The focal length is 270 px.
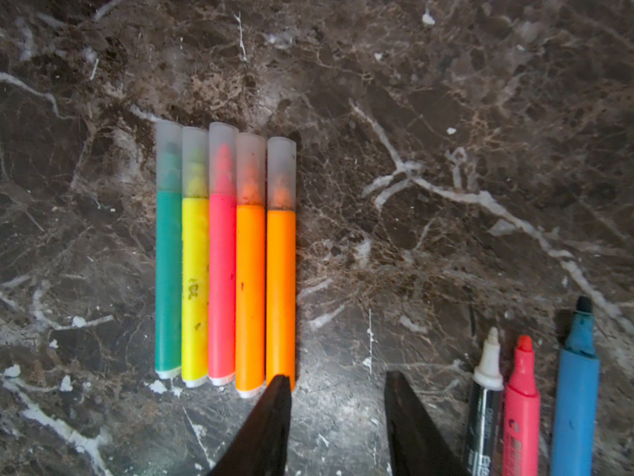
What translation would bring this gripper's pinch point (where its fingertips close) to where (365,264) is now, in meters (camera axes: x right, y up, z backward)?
(0.020, 0.036, -0.053)

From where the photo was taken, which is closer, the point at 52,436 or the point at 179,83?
the point at 179,83

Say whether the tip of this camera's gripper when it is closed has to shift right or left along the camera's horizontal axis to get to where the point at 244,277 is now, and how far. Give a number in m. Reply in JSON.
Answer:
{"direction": "left", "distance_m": 0.046}

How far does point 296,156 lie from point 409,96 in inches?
2.71

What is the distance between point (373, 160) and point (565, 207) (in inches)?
4.06

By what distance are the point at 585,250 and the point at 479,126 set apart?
0.267ft

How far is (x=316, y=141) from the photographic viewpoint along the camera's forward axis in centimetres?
15.1

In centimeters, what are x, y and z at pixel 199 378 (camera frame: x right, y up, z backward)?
(-6.5, -7.3, -15.5)

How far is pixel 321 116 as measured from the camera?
0.15 meters

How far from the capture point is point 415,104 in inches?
5.54

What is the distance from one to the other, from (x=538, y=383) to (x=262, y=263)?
0.528 feet

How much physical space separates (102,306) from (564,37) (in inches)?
11.73

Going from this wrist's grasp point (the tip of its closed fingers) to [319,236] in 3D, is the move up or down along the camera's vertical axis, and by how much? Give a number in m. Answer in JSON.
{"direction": "up", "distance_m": 0.051}

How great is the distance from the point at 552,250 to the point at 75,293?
0.922 ft

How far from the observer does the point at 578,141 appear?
0.13 m

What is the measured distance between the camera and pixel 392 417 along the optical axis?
8.2cm

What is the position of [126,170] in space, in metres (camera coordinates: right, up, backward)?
(-0.115, 0.038, -0.171)

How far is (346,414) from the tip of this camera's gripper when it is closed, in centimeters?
7.4

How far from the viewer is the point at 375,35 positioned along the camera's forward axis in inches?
5.63

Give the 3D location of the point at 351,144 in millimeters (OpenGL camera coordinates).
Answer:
(20, 49, -148)

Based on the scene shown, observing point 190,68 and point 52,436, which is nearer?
point 190,68

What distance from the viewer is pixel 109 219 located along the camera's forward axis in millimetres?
174

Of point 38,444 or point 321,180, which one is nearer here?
point 321,180

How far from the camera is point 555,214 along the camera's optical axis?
13.0 centimetres

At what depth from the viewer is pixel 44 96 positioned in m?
0.18
